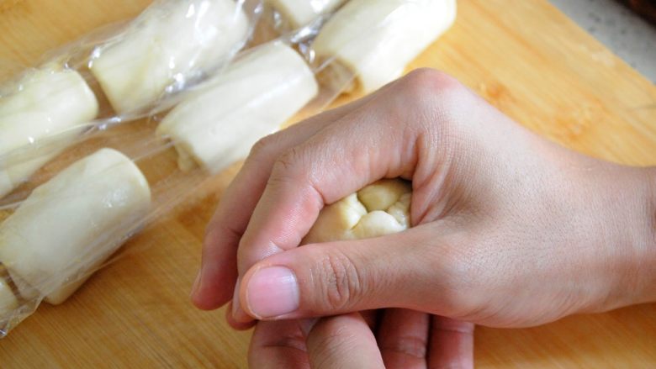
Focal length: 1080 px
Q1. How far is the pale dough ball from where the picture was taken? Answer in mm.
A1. about 336 millimeters

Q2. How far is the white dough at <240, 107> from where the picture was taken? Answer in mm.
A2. about 394 millimeters

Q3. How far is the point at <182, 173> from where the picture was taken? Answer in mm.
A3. about 394 millimeters

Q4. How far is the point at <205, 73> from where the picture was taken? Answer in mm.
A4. about 412 millimeters

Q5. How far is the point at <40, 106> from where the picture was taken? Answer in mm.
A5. about 380 millimeters

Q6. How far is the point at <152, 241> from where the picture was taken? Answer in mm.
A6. about 384 millimeters

